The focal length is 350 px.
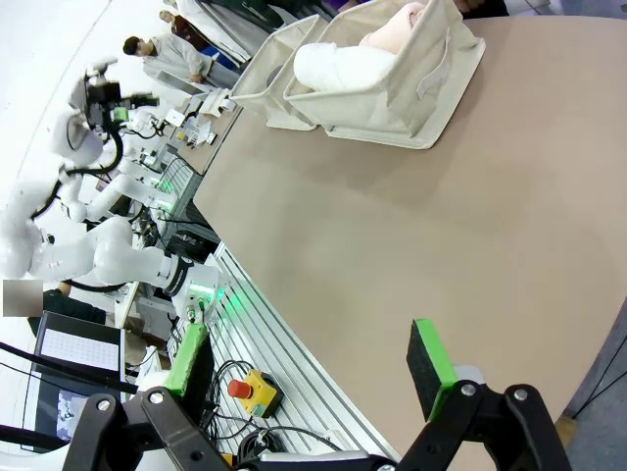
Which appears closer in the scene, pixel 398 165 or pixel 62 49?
pixel 398 165

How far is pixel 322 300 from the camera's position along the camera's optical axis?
50.1cm

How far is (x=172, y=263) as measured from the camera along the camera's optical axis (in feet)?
3.366

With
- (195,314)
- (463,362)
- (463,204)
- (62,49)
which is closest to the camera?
(463,362)

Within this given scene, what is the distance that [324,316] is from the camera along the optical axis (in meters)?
0.486

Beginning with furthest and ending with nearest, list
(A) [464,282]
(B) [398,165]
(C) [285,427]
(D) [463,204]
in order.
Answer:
1. (C) [285,427]
2. (B) [398,165]
3. (D) [463,204]
4. (A) [464,282]

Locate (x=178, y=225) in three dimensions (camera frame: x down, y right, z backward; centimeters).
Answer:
(-11.1, -85.3, -211.3)

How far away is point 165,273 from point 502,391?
0.960m

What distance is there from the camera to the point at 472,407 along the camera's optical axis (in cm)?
8.3

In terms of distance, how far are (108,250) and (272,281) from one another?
53.6 centimetres

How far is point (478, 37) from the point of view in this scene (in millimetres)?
439

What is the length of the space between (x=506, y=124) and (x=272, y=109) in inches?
20.16

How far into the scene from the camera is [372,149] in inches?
21.53

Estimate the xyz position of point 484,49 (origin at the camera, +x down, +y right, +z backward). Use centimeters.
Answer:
(-29.0, 25.6, -43.4)

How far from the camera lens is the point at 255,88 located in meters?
0.866

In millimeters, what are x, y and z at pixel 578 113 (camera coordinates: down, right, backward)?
(-145, 296, -299)

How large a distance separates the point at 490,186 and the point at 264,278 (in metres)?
0.420

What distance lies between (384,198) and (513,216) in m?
0.194

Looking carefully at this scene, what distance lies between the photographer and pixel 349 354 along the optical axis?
42.7 cm

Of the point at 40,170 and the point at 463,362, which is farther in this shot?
the point at 40,170

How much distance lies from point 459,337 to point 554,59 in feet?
1.215

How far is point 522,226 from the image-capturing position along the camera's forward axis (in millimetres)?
320

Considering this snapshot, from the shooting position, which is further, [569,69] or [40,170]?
[40,170]
